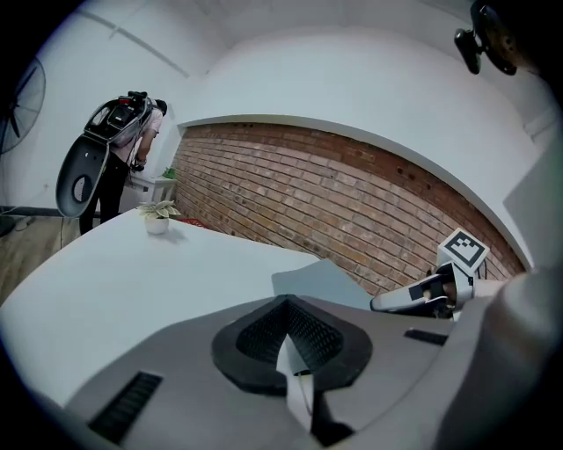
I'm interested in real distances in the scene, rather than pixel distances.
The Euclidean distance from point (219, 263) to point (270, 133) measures 0.93 metres.
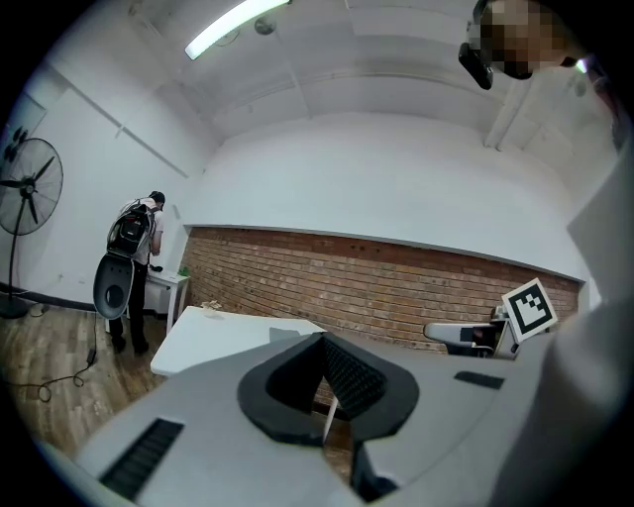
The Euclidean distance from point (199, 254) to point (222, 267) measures 0.54 metres.
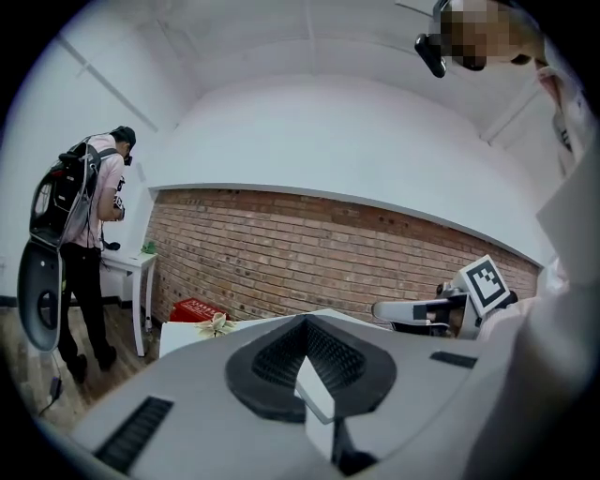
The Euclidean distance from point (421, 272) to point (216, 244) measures 1.46 metres.
